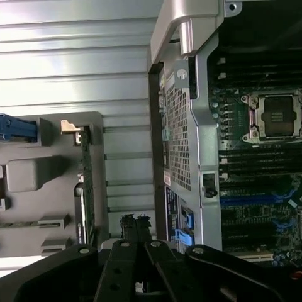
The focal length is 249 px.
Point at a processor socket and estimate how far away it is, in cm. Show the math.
Location: (273, 115)
Edges: (275, 91), (277, 142)
Apparent size = √((277 - 275)² + (142 - 91)²) = 51 px
Physical size ≈ 7.2 cm
Distance = focal length × physical size / apparent size = 249 × 7.2 / 51 = 35.2 cm
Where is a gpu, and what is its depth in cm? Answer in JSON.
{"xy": [85, 182], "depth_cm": 29.4}
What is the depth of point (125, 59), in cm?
36.4
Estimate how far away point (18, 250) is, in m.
0.365
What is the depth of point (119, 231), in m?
0.371
